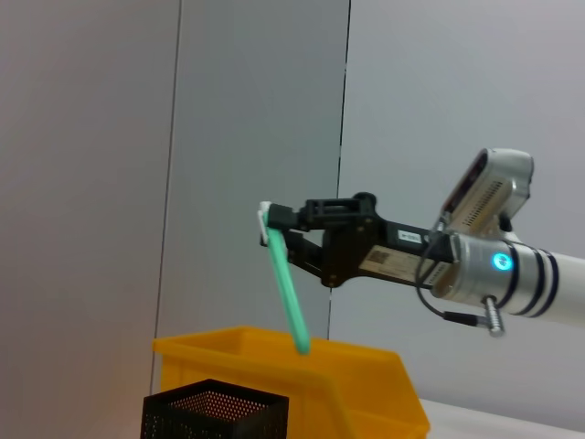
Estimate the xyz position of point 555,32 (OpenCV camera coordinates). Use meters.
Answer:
(0.373, -0.263, 0.779)

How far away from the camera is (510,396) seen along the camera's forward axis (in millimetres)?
795

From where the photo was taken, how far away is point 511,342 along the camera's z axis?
31.39 inches

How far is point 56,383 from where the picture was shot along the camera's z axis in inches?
19.80

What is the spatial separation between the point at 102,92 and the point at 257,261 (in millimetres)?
306

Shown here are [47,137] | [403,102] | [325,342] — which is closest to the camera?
[47,137]

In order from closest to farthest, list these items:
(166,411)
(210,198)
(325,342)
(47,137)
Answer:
(166,411), (47,137), (325,342), (210,198)

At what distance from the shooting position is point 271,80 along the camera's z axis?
2.473 ft

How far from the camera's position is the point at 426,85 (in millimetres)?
859

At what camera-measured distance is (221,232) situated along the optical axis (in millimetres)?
681

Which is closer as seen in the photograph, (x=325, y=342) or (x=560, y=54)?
(x=325, y=342)

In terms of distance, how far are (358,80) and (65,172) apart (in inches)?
21.50

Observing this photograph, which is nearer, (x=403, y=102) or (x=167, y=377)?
(x=167, y=377)

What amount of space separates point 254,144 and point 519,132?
14.99 inches

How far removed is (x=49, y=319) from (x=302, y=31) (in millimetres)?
533

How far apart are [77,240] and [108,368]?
0.432 feet

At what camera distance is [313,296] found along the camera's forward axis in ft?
2.859

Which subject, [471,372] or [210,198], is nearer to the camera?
[210,198]

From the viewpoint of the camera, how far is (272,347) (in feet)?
1.963

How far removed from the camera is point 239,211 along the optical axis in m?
0.708

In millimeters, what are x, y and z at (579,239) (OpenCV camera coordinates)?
(397, 23, 763)

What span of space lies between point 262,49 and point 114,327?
0.403 m

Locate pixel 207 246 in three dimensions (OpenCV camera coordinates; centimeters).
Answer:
(-9.4, 2.9, 66.0)
